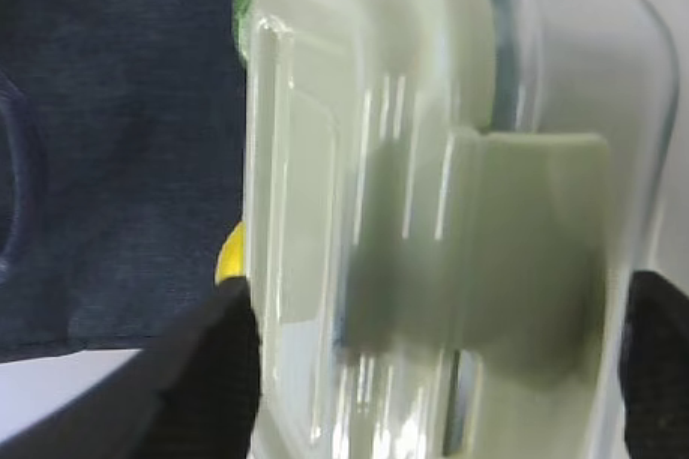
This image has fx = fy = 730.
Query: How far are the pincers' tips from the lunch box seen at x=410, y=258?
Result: Looks like 17 millimetres.
